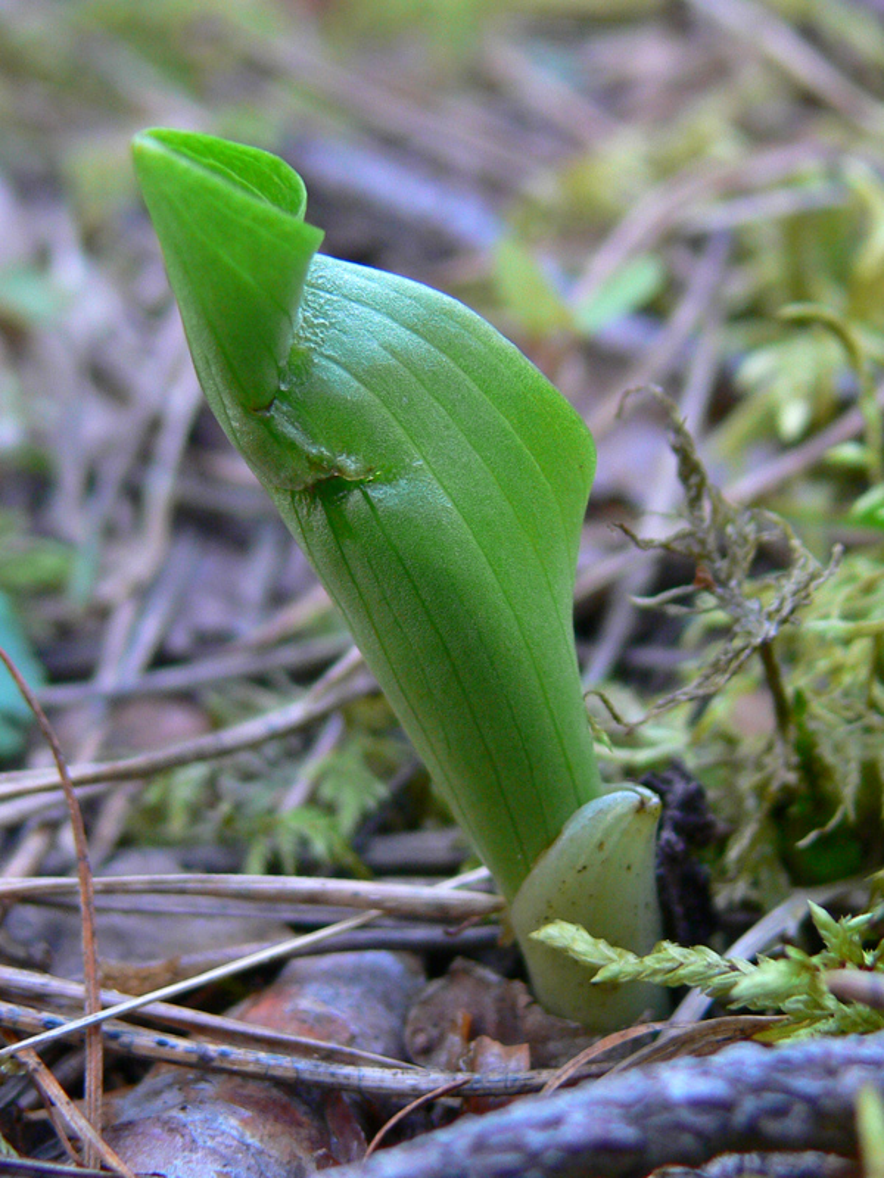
Give me the width of the green plant shoot seen at column 422, row 527, please.
Answer: 0.015 m.
Figure out the length of the green plant shoot seen at column 422, row 527.
Answer: 0.048 m.
Camera distance of the green plant shoot seen at column 422, row 527?
Answer: 0.065 m.
